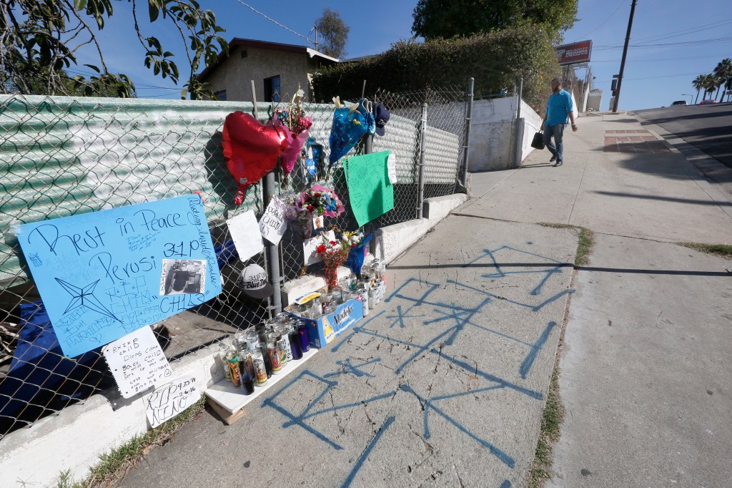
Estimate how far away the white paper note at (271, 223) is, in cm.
264.6
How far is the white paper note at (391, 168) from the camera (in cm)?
413.7
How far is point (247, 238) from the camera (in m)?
2.451
